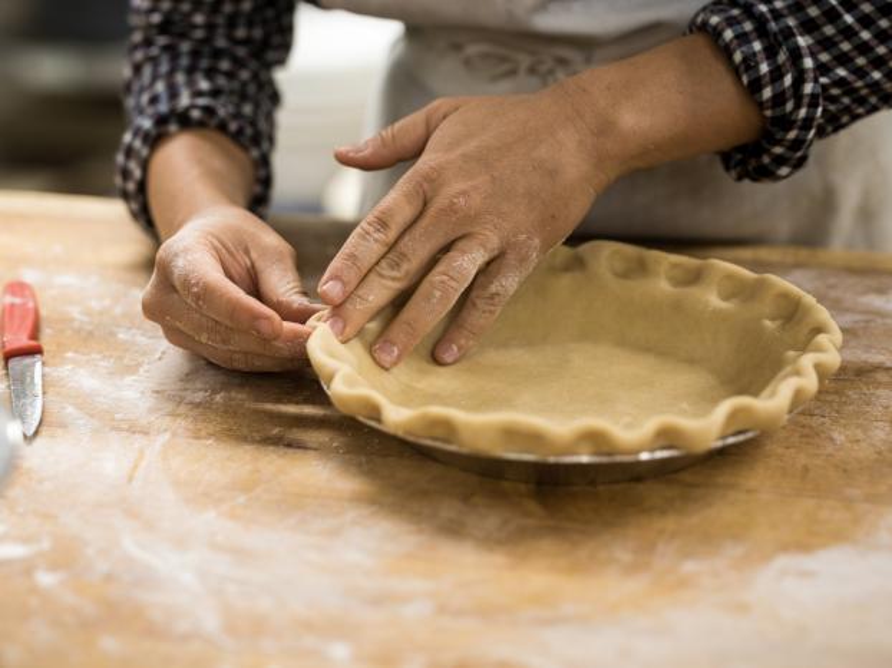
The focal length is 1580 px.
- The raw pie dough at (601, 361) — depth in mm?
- 772mm
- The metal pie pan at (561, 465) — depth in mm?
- 666mm
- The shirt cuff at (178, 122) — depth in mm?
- 905mm
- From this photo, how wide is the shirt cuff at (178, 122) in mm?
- 90mm
